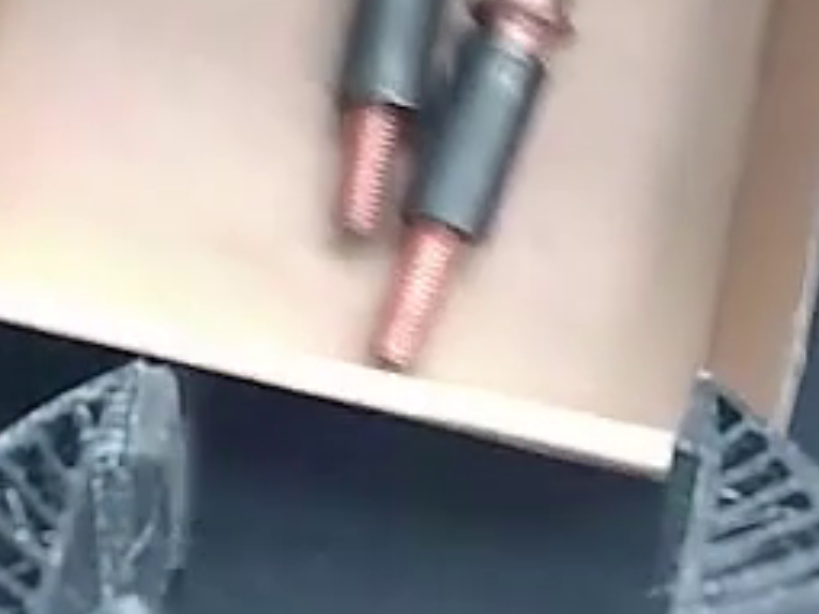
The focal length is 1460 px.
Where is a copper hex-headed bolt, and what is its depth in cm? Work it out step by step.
Position in the image: (521, 17)
Edges: (424, 155), (506, 182)
Apparent size = sqrt((506 - 424)**2 + (182 - 155)**2) = 86 px
Real size ~ 1.6 cm
Depth = focal length * real size / apparent size = 1460 * 1.6 / 86 = 27.2 cm
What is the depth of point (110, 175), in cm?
27.7
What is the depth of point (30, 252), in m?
0.273
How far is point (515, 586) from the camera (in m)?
0.266
